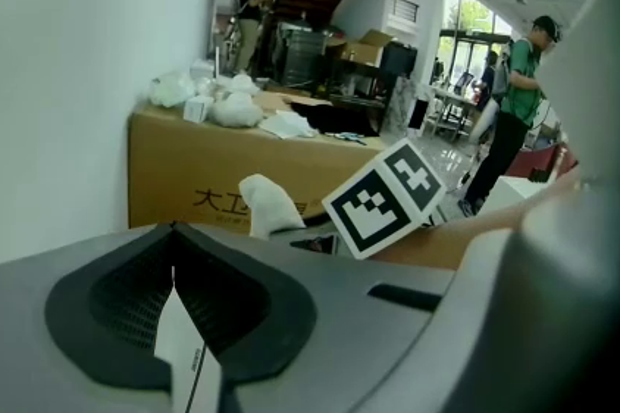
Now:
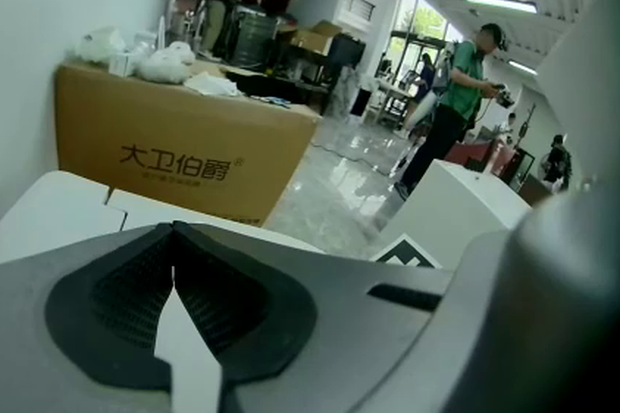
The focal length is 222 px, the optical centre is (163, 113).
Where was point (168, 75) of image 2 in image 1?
[245, 120]
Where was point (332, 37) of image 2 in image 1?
[383, 47]
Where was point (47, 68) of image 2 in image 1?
[120, 117]
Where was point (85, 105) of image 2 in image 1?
[160, 151]
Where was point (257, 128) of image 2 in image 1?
[335, 168]
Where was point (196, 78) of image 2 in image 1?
[270, 119]
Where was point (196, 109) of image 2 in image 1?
[274, 154]
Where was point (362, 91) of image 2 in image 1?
[419, 102]
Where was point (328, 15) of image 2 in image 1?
[376, 23]
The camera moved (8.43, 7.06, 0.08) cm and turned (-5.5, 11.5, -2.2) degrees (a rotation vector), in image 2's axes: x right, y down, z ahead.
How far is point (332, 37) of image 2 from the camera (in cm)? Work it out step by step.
Match in image 1: (383, 47)
Lens distortion: too large to triangulate
Depth ≈ 286.7 cm
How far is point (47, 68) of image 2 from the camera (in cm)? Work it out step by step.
Match in image 1: (120, 117)
Lens distortion: too large to triangulate
Depth ≈ 56.1 cm
